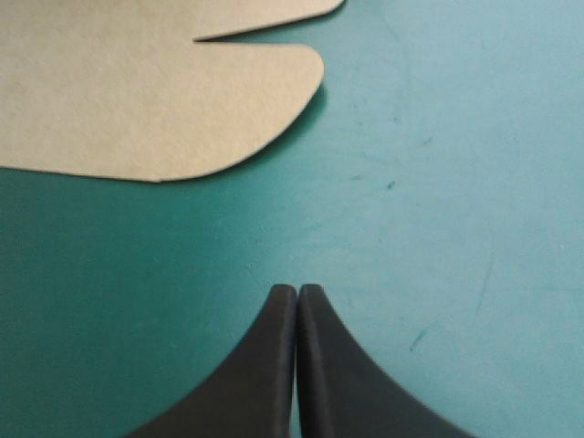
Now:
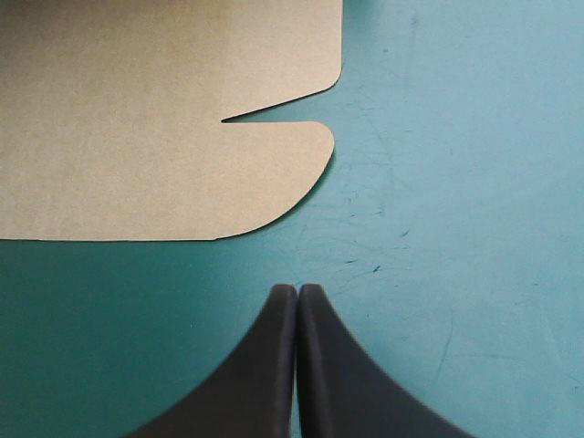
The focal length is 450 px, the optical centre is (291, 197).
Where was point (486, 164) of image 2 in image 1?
[528, 59]
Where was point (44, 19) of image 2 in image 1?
out of view
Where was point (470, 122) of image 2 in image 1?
[505, 14]
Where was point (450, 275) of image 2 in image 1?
[487, 189]
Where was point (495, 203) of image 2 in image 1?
[543, 102]
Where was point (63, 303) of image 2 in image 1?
out of view
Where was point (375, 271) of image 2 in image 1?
[389, 187]
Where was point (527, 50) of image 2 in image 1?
out of view
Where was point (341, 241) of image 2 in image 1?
[345, 154]
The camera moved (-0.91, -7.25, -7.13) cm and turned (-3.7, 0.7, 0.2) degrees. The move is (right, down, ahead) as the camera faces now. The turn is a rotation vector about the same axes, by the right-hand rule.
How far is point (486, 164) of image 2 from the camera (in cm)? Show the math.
Match in image 1: (528, 59)
Lens distortion: small
Without the rotation = (528, 59) rotated by (3.7, -0.7, -0.2) degrees = (526, 27)
Parallax in y = 27 - 164 = -137 px
Pixels from centre = 27 - 197 = -170 px
Depth = (focal length * move down - pixels from centre * move ahead) / parallax = (450 * (-7.25) - (-170) * (-7.13)) / (-137) = (-3262.5 - 1212.1) / (-137) = -4474.6 / (-137) = 32.7 cm
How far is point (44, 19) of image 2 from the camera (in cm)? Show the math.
Match in image 1: out of view, so can't triangulate
Depth ~ 43.5 cm
